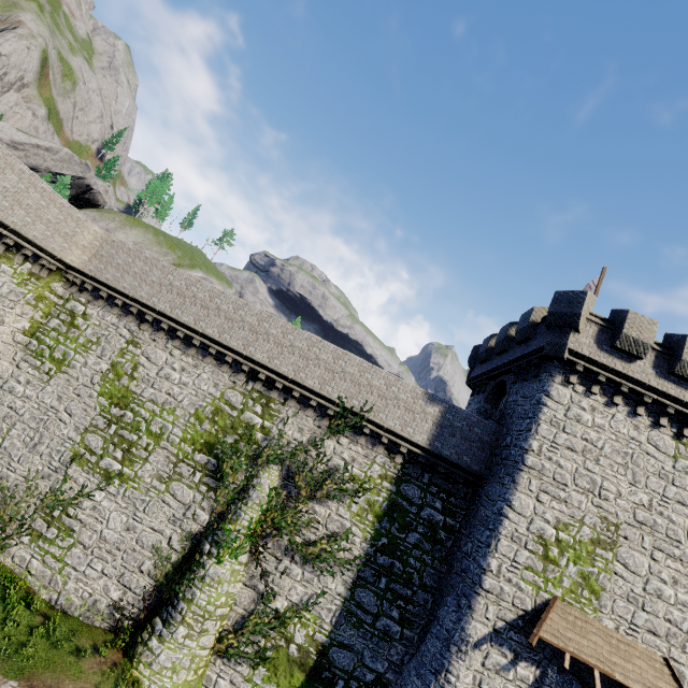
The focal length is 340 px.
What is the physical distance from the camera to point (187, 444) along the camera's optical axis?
17109 mm

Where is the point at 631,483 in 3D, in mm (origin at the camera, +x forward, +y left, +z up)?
(14117, -11801, -5713)

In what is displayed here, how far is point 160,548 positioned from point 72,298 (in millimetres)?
14002

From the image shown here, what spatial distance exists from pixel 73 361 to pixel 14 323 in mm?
3681

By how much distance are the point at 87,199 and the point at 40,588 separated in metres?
57.9

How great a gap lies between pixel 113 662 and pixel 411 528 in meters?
13.2

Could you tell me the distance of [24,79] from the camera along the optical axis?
57.9m

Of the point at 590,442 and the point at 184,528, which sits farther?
the point at 184,528

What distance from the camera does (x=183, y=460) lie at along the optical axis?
1692 cm

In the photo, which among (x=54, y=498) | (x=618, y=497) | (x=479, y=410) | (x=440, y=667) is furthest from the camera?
(x=479, y=410)

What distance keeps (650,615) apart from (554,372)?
374 inches

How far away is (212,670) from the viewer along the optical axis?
14.8 meters

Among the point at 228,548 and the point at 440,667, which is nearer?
the point at 440,667

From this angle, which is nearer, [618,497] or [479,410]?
[618,497]

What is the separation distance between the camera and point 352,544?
52.7ft

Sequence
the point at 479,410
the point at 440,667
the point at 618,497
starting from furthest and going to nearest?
1. the point at 479,410
2. the point at 618,497
3. the point at 440,667

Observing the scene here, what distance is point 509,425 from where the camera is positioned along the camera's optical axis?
1662cm

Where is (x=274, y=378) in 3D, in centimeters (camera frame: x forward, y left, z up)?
(1759, 355, -179)

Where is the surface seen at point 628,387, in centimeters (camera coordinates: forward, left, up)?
(1476, -1220, -187)

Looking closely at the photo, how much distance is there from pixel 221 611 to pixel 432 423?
12480mm

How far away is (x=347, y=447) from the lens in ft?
56.4

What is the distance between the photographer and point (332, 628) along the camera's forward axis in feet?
49.9

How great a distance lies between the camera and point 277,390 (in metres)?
17.7
